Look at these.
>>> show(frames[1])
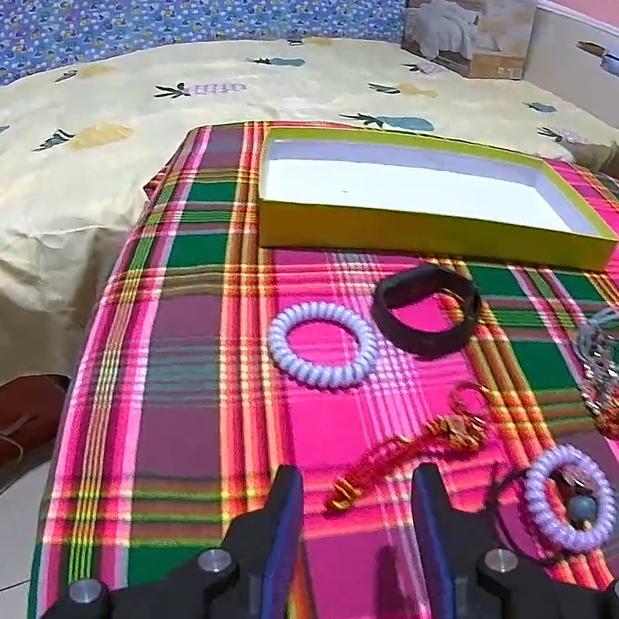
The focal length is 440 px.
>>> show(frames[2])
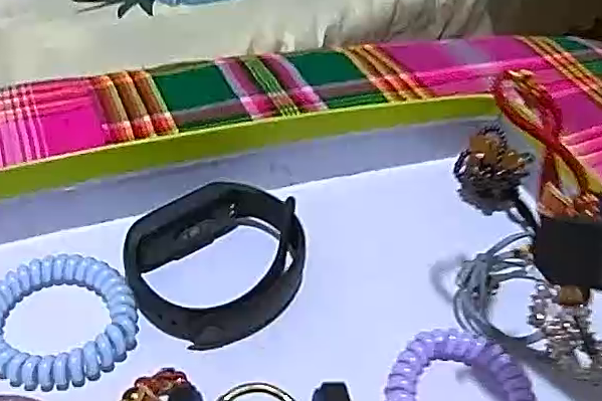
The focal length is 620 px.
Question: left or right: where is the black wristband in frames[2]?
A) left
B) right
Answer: A

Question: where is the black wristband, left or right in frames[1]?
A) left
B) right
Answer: B

